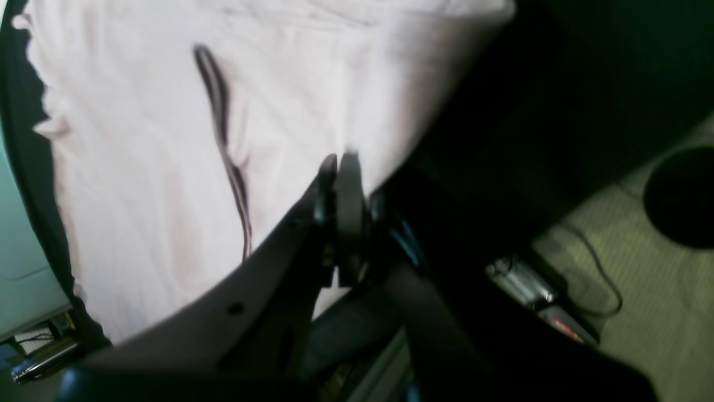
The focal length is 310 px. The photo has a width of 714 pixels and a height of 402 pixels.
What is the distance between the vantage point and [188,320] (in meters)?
0.054

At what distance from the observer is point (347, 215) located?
90 mm

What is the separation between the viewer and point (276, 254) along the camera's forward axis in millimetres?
72

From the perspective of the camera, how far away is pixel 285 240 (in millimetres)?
77

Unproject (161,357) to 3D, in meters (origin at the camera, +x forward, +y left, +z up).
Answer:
(0.046, 0.029, -0.023)

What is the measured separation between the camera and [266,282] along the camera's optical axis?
63 millimetres

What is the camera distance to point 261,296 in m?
0.059

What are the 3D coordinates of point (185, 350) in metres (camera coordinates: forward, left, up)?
(0.047, 0.026, -0.023)

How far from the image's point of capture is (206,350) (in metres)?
0.047

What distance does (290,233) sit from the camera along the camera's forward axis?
80 mm

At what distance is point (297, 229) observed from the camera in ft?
0.267

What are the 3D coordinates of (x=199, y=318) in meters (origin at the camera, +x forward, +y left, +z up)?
(0.054, 0.028, -0.021)
